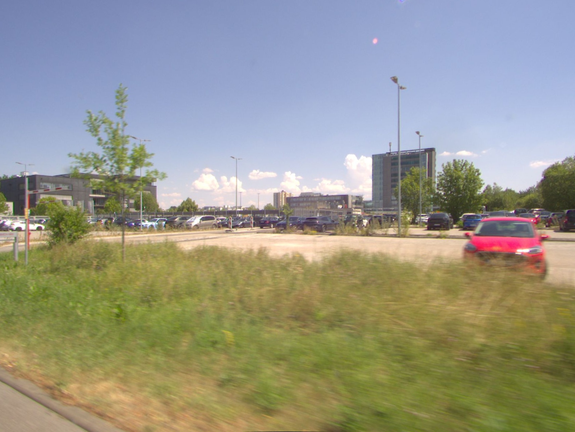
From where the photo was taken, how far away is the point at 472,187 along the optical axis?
167 feet

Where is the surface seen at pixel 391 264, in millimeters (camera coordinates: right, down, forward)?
(2116, 962, 7217)

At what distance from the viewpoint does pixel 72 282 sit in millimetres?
6647

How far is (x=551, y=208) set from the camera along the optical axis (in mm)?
46604

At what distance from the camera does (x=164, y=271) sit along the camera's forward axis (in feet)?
26.1

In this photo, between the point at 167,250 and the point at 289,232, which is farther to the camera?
the point at 289,232

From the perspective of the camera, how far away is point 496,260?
26.9ft

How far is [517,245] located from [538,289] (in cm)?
297

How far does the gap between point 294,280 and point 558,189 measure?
50976 mm

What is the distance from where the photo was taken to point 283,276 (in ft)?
23.5

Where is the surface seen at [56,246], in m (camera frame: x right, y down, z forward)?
(-8.68, 1.12, 13.21)

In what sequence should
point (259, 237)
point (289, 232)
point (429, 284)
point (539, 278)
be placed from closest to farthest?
point (429, 284), point (539, 278), point (259, 237), point (289, 232)

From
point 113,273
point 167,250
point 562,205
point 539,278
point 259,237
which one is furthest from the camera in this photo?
point 562,205

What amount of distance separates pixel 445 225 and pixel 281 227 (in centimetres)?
1513

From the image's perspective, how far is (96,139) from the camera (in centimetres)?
856

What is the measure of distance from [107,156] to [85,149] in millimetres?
617

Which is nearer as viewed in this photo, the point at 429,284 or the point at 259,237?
the point at 429,284

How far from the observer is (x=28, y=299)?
243 inches

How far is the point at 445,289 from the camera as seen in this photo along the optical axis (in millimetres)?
6025

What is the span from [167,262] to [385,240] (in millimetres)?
14581

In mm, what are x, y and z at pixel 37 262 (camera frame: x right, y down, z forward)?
(-7928, 1435, 11107)

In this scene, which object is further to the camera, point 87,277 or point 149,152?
point 149,152

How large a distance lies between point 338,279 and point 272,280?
134 centimetres
